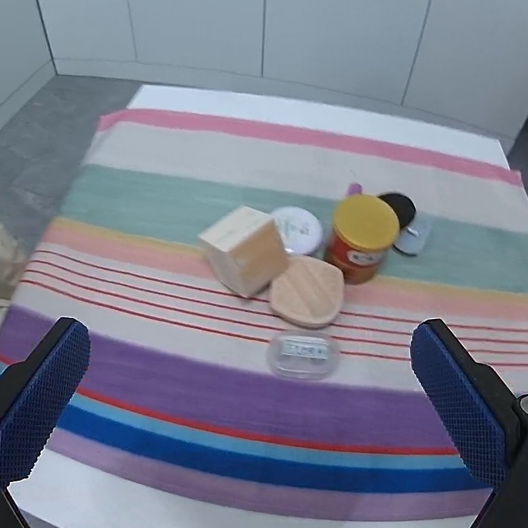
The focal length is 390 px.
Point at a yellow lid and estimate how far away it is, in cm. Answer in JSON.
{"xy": [366, 222], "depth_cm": 31.3}
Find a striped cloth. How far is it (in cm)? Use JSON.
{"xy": [180, 404], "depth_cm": 27.3}
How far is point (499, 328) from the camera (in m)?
0.308
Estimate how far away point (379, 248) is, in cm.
30.0
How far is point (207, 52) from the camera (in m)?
1.227
